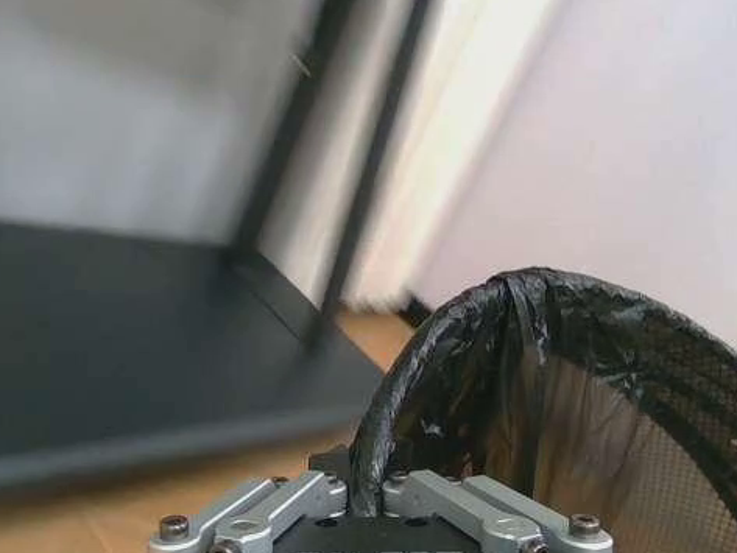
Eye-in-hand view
the surface at (45, 415) camera distance: 503 millimeters
the surface at (427, 237) minus the surface at (229, 355) depth: 537 millimeters
camera-to-surface at (394, 44) distance: 756 millimeters
the surface at (539, 44)/the surface at (112, 259) farther from lens: the surface at (539, 44)
